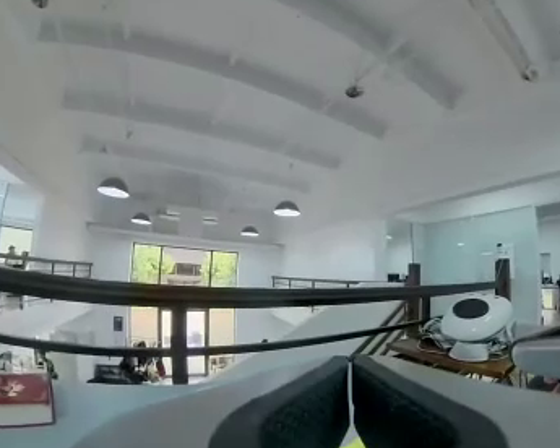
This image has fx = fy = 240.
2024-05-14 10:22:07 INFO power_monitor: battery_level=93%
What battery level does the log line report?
93%
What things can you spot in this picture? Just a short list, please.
Railings, pendant lamps, tall windows, red book, white rounded device, black gripper fingers
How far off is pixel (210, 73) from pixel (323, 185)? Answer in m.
3.8 m
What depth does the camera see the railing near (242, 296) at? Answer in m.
0.9 m
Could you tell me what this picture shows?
A gripper's black fingers point toward a dark railing overlooking a bright, white-walled hall with a high ceiling, hanging lamps and tall windows at the far end.
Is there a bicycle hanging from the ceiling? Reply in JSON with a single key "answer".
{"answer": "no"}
